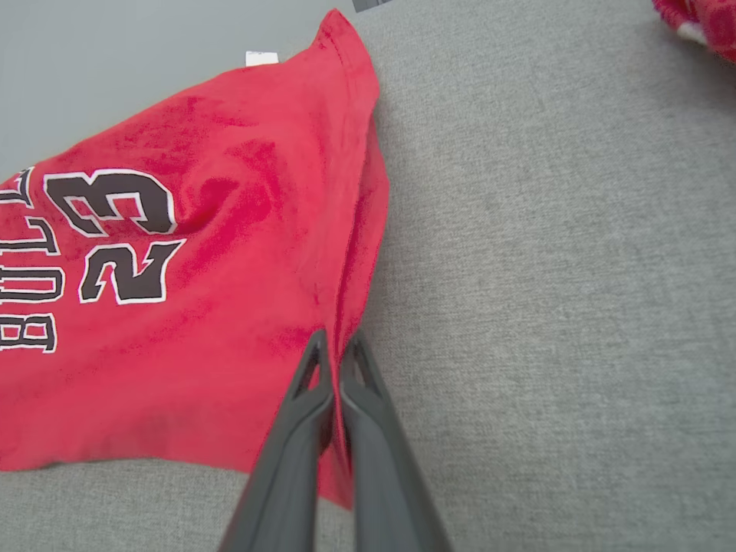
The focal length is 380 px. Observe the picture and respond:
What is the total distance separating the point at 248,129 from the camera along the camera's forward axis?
228mm

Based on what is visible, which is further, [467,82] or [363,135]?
[467,82]

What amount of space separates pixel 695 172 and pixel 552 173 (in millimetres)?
46

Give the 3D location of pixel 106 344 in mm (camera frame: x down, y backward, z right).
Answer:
(35, -180, -135)

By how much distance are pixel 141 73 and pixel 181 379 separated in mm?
696

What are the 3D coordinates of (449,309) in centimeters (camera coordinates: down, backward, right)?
(1.2, -14.1, 2.9)

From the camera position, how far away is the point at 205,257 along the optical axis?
190mm

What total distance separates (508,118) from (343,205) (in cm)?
8.9

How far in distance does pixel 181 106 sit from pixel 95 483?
0.224 metres

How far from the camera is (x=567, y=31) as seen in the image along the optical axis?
20.9 centimetres

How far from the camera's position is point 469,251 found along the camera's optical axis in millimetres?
151

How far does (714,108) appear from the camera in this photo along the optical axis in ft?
0.506

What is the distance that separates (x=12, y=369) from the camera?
19.2 centimetres

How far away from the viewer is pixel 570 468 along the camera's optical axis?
0.108 m

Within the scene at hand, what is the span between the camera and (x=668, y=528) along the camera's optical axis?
0.096 metres

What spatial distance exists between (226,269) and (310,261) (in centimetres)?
5.0

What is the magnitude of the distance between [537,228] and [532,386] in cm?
5.9

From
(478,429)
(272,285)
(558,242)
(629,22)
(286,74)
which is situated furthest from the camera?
(286,74)

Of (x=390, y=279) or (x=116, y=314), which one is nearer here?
(x=390, y=279)

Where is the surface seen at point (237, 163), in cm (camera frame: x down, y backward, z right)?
(-6.1, -20.3, -7.1)

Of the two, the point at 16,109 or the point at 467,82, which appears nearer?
the point at 467,82

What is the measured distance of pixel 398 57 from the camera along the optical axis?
24.7 cm

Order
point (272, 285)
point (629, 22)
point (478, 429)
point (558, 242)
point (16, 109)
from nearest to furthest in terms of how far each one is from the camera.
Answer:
1. point (478, 429)
2. point (558, 242)
3. point (272, 285)
4. point (629, 22)
5. point (16, 109)
